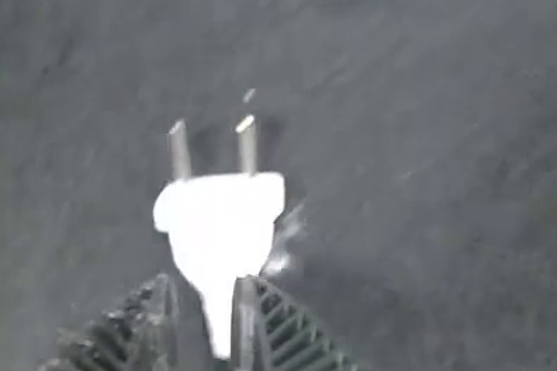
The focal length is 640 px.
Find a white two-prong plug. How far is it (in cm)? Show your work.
Pixel: (220, 217)
Endpoints: (153, 220), (272, 245)
Size in the image = √((272 - 153)² + (245 - 220)²) = 122 px
Physical size ≈ 2.6 cm
Distance = focal length × physical size / size in the image = 640 × 2.6 / 122 = 13.6 cm
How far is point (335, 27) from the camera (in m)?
0.124
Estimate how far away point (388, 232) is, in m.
0.139
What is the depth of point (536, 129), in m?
0.133
